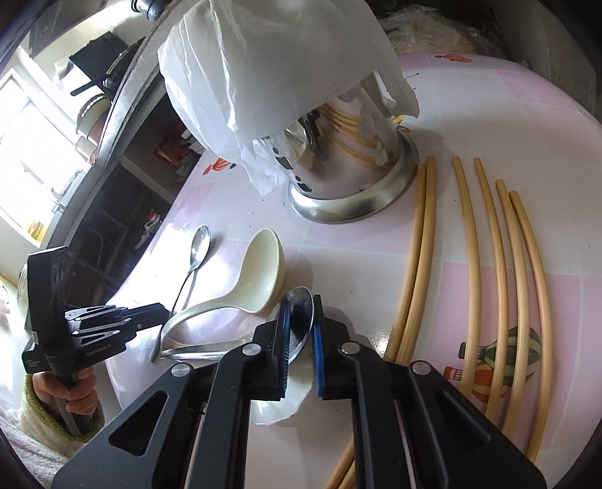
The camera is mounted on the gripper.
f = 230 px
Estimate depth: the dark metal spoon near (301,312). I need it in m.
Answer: Somewhere near 0.117 m.
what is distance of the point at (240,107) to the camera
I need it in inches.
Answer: It's 3.5 in away.
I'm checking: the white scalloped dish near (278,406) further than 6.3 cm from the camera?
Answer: yes
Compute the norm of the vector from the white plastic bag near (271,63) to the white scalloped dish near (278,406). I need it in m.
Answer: That's roughly 0.165 m.
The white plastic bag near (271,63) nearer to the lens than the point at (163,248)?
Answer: yes
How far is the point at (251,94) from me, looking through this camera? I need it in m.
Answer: I'd say 0.083 m.
